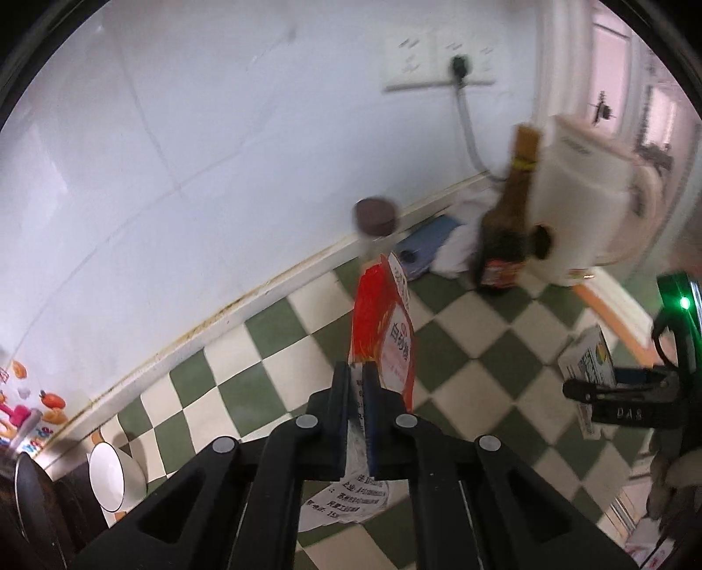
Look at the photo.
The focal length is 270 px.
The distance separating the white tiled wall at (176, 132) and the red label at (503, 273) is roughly 43 cm.
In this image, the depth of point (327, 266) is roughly 41 cm.
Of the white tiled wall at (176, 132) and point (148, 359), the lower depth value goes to the white tiled wall at (176, 132).
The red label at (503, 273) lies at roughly 31 cm from the camera.
